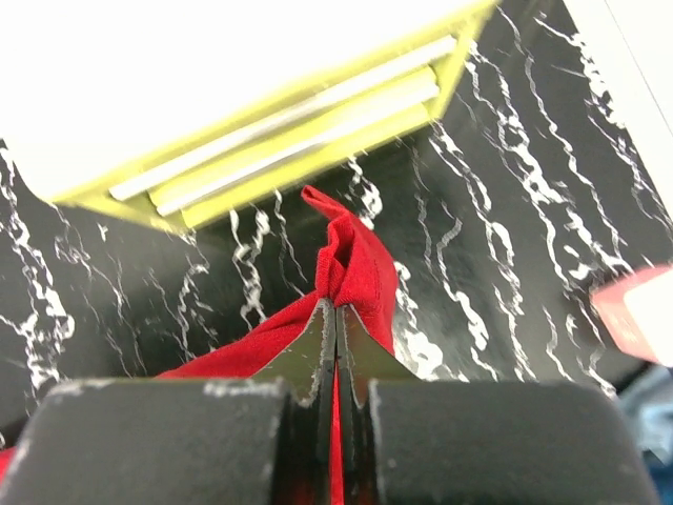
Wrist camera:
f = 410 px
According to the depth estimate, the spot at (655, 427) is 31 cm from the camera.
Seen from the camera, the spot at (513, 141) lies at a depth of 39 cm.
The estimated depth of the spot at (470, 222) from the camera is 39 cm.
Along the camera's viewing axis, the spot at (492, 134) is 39 cm out.
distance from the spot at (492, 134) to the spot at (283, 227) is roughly 22 cm
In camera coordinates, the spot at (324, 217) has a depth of 39 cm.
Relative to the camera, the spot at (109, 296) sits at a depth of 40 cm.
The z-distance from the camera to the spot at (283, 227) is 39 cm.
